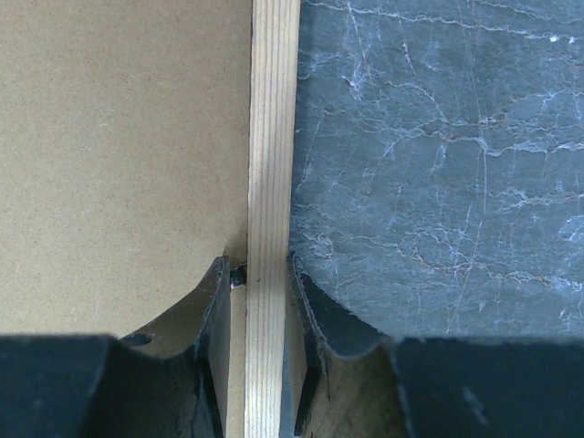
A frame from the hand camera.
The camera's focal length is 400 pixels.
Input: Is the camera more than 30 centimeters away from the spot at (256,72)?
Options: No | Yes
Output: No
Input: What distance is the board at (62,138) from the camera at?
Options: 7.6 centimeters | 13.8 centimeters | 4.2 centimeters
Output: 13.8 centimeters
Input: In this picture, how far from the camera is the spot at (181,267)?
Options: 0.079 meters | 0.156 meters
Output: 0.156 meters
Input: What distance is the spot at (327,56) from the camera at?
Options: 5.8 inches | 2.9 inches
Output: 5.8 inches
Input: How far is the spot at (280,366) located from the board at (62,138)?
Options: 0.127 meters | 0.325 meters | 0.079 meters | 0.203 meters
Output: 0.127 meters
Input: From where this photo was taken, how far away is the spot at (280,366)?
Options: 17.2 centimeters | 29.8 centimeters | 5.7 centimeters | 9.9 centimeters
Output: 17.2 centimeters
